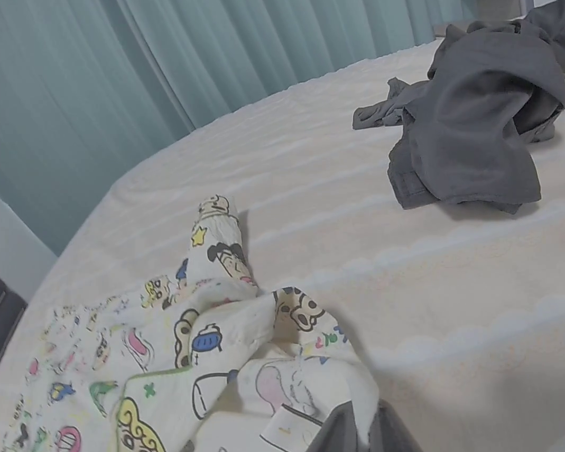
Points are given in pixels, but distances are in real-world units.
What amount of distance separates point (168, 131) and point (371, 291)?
61.26 inches

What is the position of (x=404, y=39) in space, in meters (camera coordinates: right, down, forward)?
(0.538, -0.942, 1.137)

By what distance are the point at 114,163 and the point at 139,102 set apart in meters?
0.410

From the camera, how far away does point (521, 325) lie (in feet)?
0.355

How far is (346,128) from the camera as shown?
0.435m

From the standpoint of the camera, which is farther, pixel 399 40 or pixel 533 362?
pixel 399 40

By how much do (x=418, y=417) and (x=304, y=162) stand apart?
0.350m

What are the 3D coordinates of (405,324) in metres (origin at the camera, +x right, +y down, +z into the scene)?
(0.074, 0.060, 0.148)

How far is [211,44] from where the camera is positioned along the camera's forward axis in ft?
3.942

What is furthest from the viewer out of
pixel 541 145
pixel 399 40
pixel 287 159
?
pixel 399 40

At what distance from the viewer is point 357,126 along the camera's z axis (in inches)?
16.18

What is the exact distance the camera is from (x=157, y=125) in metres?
1.441

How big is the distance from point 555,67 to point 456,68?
0.098m

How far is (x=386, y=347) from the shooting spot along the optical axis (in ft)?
0.470

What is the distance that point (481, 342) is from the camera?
11.5cm

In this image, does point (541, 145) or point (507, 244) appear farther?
point (541, 145)

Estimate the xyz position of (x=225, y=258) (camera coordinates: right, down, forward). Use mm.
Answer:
(-52, 29, 254)

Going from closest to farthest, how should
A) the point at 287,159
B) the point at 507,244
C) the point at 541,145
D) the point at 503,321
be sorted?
the point at 503,321 → the point at 507,244 → the point at 541,145 → the point at 287,159

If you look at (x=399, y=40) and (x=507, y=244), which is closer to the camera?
(x=507, y=244)

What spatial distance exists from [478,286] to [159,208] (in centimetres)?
56.7

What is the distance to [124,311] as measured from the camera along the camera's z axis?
0.987 feet

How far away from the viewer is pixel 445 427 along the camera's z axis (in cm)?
9.5

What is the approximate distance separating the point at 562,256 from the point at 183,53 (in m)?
1.548
